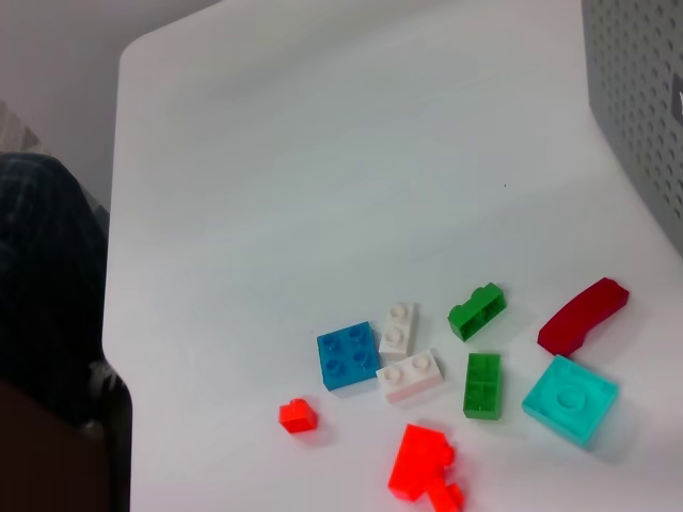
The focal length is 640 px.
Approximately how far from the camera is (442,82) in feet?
1.56

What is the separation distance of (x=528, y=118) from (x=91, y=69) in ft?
1.71

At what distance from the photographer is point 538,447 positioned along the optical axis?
301mm

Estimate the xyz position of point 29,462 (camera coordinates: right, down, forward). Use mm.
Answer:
(-485, 310, 992)

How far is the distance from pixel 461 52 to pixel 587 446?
0.31 metres

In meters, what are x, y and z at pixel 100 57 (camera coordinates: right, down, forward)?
(-0.273, -0.223, 0.720)

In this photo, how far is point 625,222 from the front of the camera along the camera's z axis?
357 mm

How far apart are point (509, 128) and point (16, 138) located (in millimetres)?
2082

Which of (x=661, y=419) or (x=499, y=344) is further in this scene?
(x=499, y=344)

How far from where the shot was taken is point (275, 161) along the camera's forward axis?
0.49 meters

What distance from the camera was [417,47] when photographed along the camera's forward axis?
0.51 m

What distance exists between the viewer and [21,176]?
3.712 feet

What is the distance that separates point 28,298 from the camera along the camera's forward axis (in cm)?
110.6

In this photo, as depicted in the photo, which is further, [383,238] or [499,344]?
[383,238]

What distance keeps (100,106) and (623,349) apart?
0.66 metres

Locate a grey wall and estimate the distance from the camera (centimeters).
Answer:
(64,54), 71.1 centimeters

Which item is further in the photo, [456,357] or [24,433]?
[24,433]

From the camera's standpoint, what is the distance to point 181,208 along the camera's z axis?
491 mm
